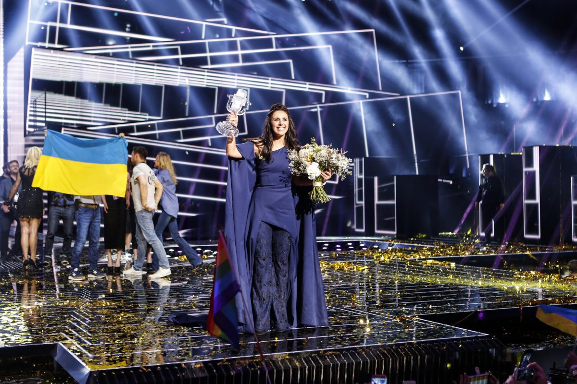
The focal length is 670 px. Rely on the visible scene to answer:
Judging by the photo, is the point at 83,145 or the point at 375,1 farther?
the point at 375,1

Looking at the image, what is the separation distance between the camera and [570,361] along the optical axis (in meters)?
4.06

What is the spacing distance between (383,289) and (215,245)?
5687 millimetres

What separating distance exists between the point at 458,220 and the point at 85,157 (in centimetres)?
1013

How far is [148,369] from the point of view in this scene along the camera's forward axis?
383 centimetres

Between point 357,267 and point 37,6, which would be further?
point 37,6

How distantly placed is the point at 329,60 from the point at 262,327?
1121 centimetres

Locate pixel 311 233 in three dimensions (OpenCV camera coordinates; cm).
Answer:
(18, 32, 519)

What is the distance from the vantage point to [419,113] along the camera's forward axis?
640 inches

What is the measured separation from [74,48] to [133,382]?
10.4 m

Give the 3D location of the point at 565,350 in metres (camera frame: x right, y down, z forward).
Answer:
(2.26, 1.29, 5.48)

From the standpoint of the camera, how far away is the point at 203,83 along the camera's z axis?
1391cm

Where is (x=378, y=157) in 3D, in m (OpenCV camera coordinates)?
(2.16, -0.83, 16.09)

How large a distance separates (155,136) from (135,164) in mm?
5067

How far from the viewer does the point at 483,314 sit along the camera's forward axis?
6.06 metres

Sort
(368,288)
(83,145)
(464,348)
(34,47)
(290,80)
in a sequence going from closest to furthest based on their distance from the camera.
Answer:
(464,348), (368,288), (83,145), (34,47), (290,80)

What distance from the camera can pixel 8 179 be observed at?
10.5m

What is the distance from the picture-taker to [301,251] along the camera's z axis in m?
5.18

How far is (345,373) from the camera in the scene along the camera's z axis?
165 inches

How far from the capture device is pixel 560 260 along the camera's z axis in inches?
416

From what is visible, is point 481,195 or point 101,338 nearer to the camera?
point 101,338

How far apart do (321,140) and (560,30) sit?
6.38 metres

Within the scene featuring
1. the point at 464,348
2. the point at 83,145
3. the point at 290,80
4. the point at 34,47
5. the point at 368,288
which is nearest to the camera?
the point at 464,348
